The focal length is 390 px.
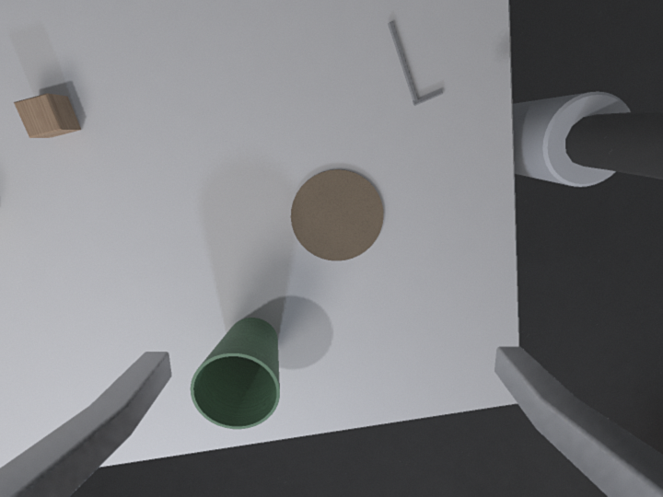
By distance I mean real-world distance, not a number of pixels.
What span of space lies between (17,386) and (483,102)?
0.616 m

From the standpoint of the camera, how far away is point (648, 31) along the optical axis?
108.3cm

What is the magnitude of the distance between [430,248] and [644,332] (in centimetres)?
137.4

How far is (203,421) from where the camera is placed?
0.487m

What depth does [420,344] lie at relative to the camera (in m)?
0.463

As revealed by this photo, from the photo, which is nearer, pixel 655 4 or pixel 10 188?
pixel 10 188

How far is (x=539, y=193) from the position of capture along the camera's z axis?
1206mm

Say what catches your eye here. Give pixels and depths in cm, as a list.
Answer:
- cube (47, 116): 35.2 cm
- hex key (406, 70): 37.3 cm
- cup (238, 378): 43.1 cm
- coaster (337, 214): 41.2 cm

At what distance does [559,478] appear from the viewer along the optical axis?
5.016 feet

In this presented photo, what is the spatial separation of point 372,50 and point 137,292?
1.165 ft

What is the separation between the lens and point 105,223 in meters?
0.413

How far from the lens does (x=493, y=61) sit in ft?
1.236

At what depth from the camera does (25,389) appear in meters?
0.469

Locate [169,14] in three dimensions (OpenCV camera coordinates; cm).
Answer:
(-14.9, -21.6, 35.9)

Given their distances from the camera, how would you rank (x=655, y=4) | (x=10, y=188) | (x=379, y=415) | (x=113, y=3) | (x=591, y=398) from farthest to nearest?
(x=591, y=398)
(x=655, y=4)
(x=379, y=415)
(x=10, y=188)
(x=113, y=3)

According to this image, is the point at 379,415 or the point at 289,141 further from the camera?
the point at 379,415

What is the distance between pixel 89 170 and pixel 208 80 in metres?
0.154

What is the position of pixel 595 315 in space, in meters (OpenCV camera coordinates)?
(0.898, 0.227, 1.329)
